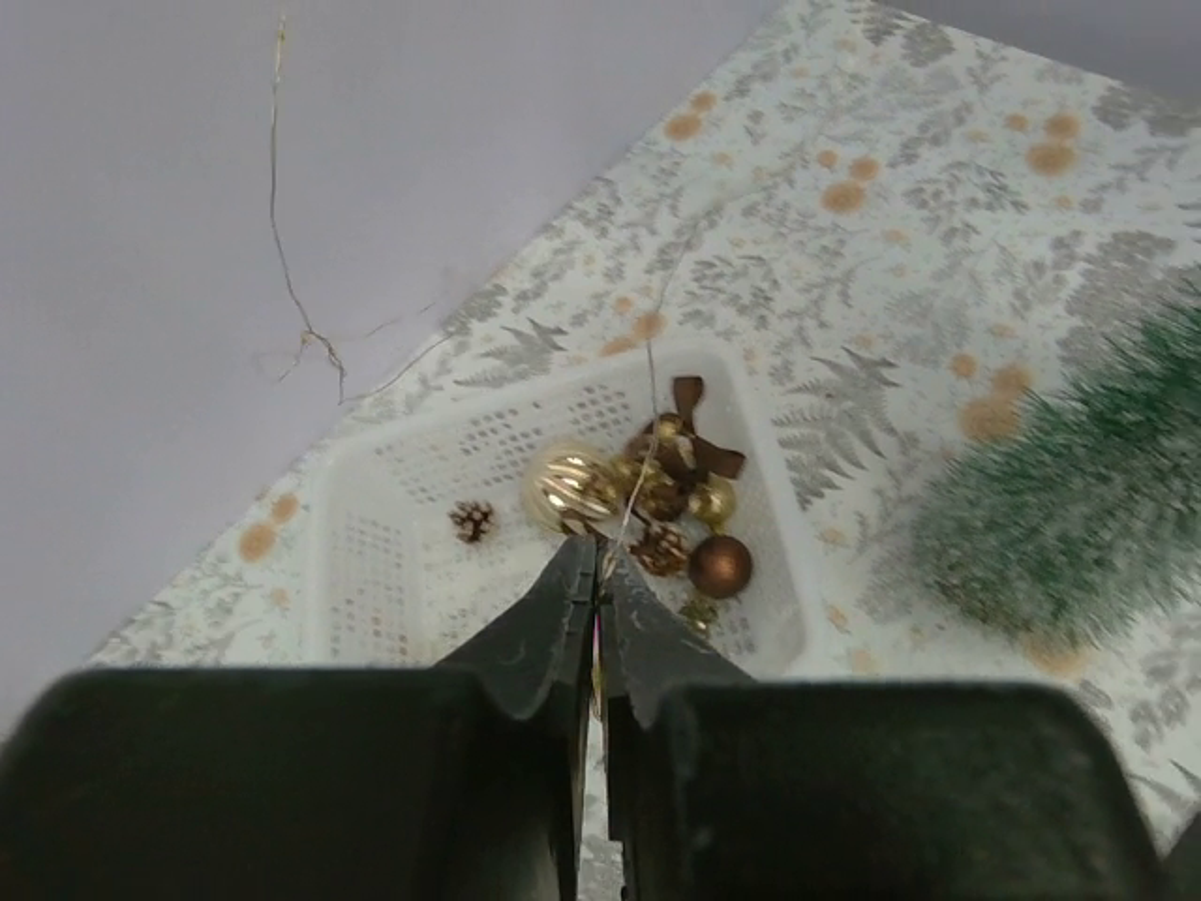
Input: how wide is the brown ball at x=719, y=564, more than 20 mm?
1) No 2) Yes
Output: 2) Yes
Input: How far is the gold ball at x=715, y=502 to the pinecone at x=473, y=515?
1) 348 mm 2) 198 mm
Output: 2) 198 mm
